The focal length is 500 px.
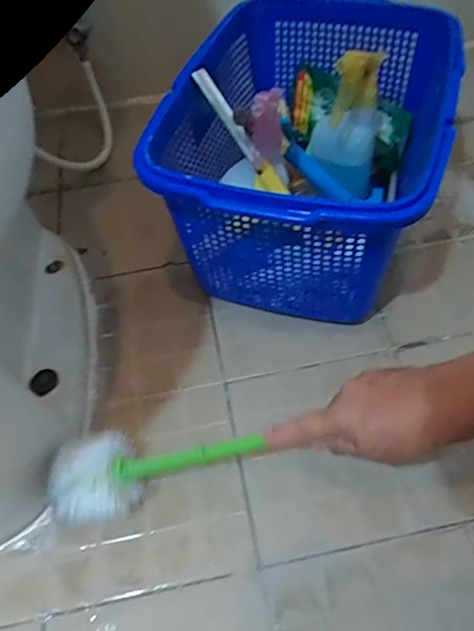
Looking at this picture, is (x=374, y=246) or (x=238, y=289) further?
(x=238, y=289)

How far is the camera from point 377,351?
0.588 metres

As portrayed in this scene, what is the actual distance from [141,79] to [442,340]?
904 mm

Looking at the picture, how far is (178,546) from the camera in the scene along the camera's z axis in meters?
0.479

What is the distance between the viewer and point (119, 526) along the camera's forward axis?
1.626 ft

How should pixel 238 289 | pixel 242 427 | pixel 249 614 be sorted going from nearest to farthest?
pixel 249 614
pixel 242 427
pixel 238 289

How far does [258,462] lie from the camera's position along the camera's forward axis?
0.522 meters

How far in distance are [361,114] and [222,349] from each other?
0.344 m

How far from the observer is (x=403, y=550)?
456 millimetres

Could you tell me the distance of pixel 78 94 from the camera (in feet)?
2.883

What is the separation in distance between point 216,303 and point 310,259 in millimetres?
180

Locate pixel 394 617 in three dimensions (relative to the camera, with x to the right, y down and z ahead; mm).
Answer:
(138, 265, 430)

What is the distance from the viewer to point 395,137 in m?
0.698

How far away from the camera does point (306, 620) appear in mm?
433

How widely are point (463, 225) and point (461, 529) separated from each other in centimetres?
42.6

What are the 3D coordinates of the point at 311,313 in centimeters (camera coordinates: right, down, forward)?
(9.1, -0.2, 60.8)

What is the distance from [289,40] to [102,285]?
1.438ft

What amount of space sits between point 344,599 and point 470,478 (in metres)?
0.170

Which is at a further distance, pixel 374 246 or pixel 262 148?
pixel 262 148

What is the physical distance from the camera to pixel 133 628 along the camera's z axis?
44.0 centimetres

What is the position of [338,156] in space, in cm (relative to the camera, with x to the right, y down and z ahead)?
(13.5, -21.3, 67.1)

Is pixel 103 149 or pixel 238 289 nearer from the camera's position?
pixel 238 289

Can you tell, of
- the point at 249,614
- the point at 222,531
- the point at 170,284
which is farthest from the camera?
the point at 170,284
